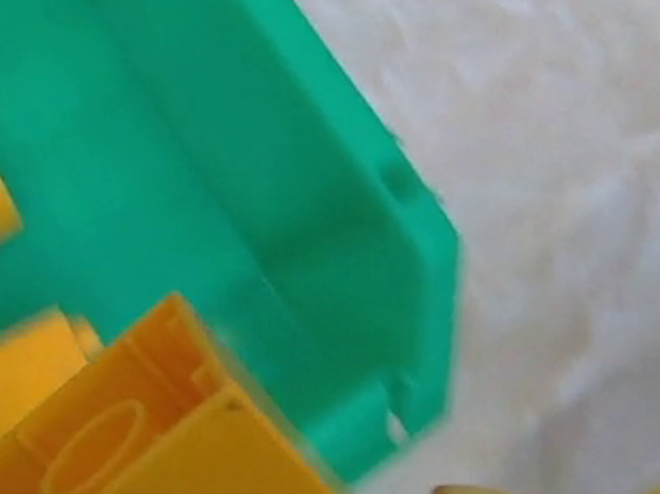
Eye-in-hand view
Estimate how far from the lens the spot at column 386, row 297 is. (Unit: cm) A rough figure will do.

18 cm

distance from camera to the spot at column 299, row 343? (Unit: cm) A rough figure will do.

23 cm

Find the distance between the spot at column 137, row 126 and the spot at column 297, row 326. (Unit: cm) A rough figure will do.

7 cm

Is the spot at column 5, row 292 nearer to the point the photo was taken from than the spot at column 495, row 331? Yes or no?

yes

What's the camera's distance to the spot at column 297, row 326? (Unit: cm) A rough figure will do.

23 cm

